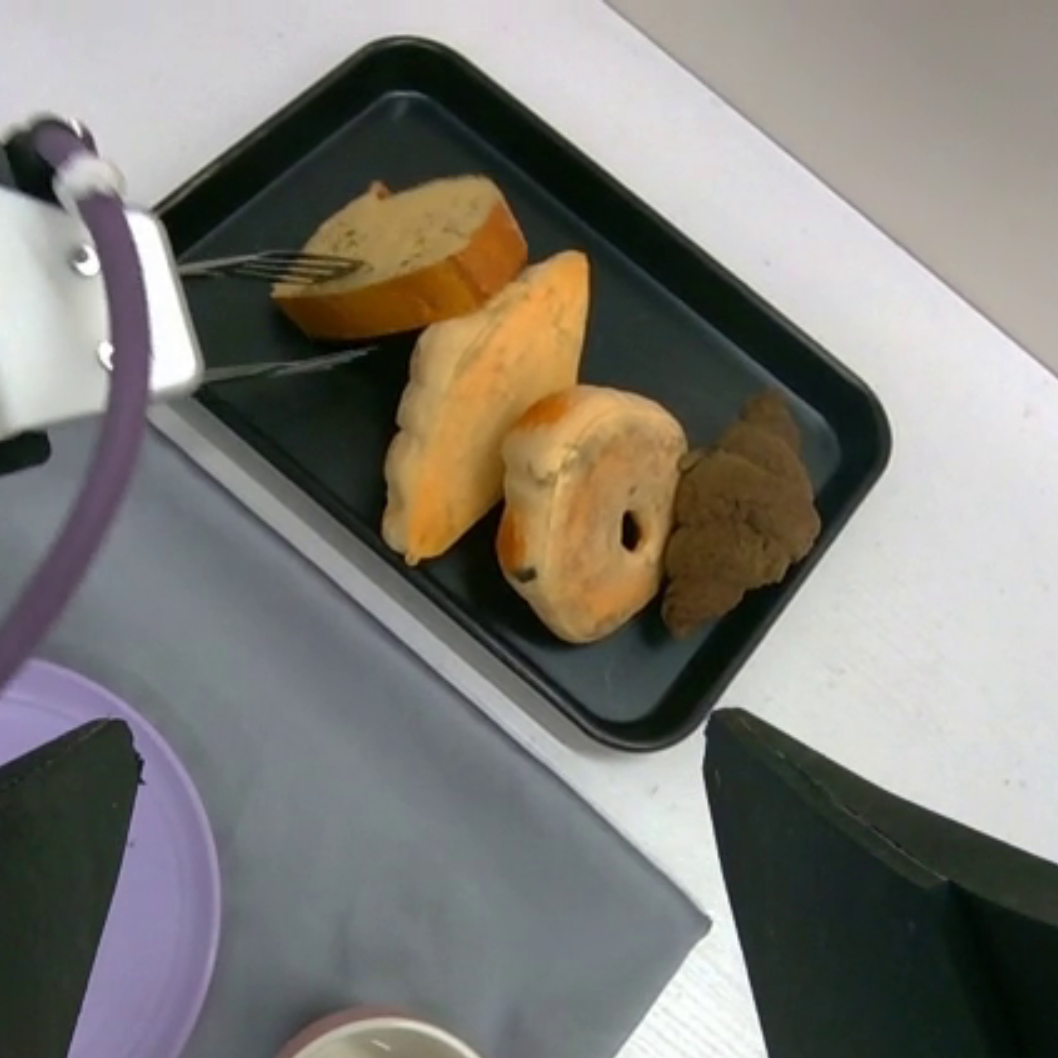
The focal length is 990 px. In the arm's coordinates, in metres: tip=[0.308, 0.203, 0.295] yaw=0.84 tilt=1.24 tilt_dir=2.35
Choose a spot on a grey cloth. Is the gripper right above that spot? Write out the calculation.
Grey cloth: at (411, 869)
Where the gripper would land: (315, 889)
Error right in the picture: about 0.038 m
Error up in the picture: about 0.009 m
Picture right, in the arm's axes = (cos(yaw), sin(yaw)) = (cos(0.84), sin(0.84)) = (0.667, 0.745)
Picture up, in the arm's axes = (-sin(yaw), cos(yaw)) = (-0.745, 0.667)
Move = error right * picture right + error up * picture up = 0.038 * (0.667, 0.745) + 0.009 * (-0.745, 0.667) = (0.019, 0.034) m
Target = tip + move = (0.308, 0.203) + (0.019, 0.034) = (0.327, 0.237) m
Length of the move = sqrt(0.019^2 + 0.034^2) = 0.039 m
Lined up (within 0.02 m)? 0.039 >= 0.02, so no
